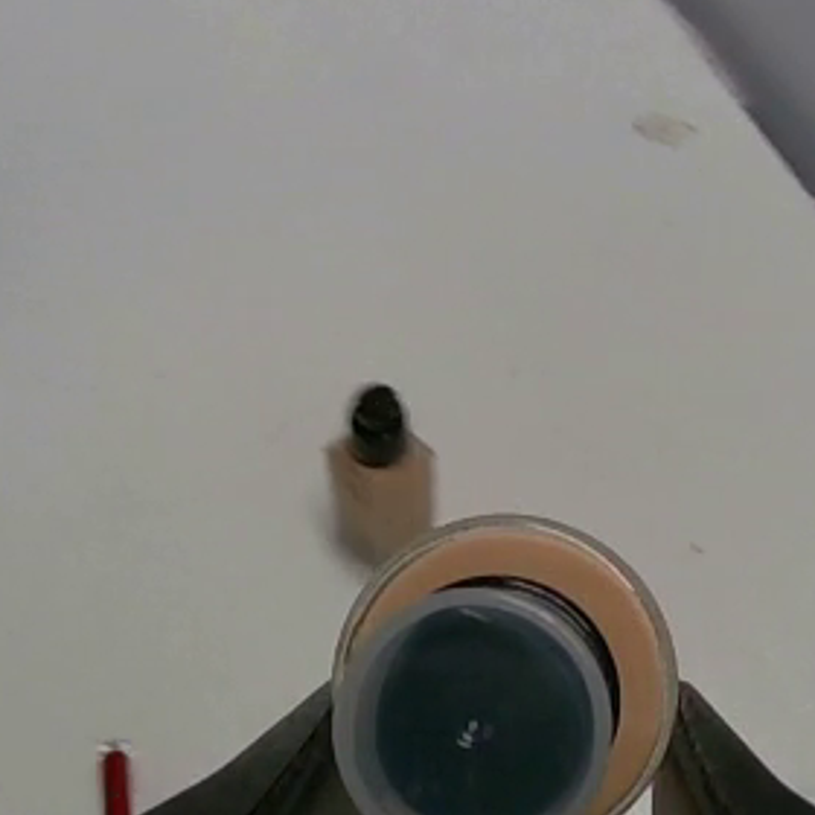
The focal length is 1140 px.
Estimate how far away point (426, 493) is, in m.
0.467
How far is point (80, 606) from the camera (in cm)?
47.6
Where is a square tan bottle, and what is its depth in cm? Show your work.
Pixel: (376, 461)
Endpoints: (333, 480), (431, 466)
Span in the image = √((431 - 333)² + (480 - 466)²) = 99 px
Real span ≈ 3.9 cm
Distance from the camera = focal length · real span / span in the image = 1140 · 3.9 / 99 = 44.9 cm
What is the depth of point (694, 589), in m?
0.507
